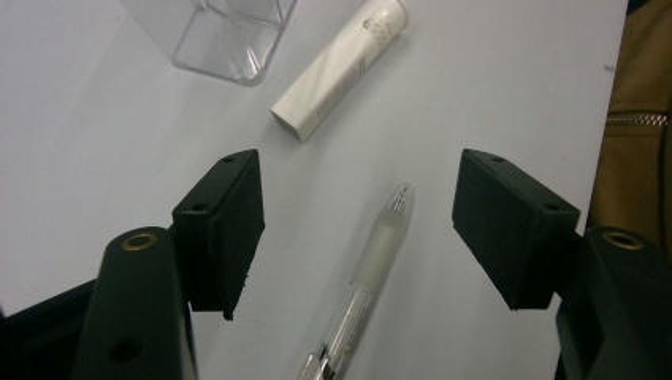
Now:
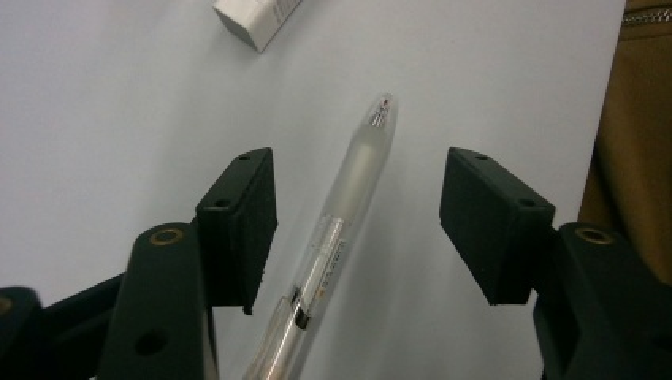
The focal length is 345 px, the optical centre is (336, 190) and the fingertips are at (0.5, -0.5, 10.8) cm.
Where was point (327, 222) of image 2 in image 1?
[353, 290]
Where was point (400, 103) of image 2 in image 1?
[417, 191]
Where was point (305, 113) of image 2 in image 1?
[337, 194]
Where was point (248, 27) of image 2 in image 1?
[295, 126]
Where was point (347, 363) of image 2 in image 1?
out of view
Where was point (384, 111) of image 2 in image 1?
[403, 198]
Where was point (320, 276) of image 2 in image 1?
[346, 336]
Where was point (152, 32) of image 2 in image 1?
[217, 121]
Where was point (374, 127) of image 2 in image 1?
[395, 212]
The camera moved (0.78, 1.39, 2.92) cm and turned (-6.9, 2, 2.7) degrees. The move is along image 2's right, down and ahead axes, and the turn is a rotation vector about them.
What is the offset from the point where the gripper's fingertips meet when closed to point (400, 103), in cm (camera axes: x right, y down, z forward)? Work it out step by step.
In image 1: (417, 191)
Lens distortion: small
Corrected for the turn = (417, 191) rotated by (6.9, -2, -2.7) degrees = (404, 146)
Disparity in y = 146 - 103 = 43 px
Pixels from centre = 146 - 190 = -44 px
Depth = (focal length × move down - pixels from centre × move ahead) / disparity = (345 × 1.39 - (-44) × 2.92) / 43 = (479.55 - (-128.48)) / 43 = 608.03 / 43 = 14.1 cm
Right of the camera = (x - centre x) × depth / focal length = (400 - 336) × 14.1 / 345 = 2.6 cm
Down from the camera = (y - centre y) × depth / focal length = (103 - 190) × 14.1 / 345 = -3.6 cm
Offset = (right, down, depth) - fingertips = (2.6, -3.6, 14.1) - (0.5, -0.5, 10.8) = (2.1, -3.1, 3.3) cm
Between the fingers? no
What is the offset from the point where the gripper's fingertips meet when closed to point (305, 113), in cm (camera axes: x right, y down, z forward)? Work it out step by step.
In image 1: (337, 194)
Lens distortion: small
Corrected for the turn = (337, 194) rotated by (6.9, -2, -2.7) degrees = (324, 153)
Disparity in y = 153 - 113 = 40 px
Pixels from centre = 153 - 190 = -37 px
Depth = (focal length × move down - pixels from centre × move ahead) / disparity = (345 × 1.39 - (-37) × 2.92) / 40 = (479.55 - (-108.04)) / 40 = 587.59 / 40 = 14.7 cm
Right of the camera = (x - centre x) × depth / focal length = (305 - 336) × 14.7 / 345 = -1.3 cm
Down from the camera = (y - centre y) × depth / focal length = (113 - 190) × 14.7 / 345 = -3.3 cm
Offset = (right, down, depth) - fingertips = (-1.3, -3.3, 14.7) - (0.5, -0.5, 10.8) = (-1.8, -2.8, 3.9) cm
Between the fingers? no
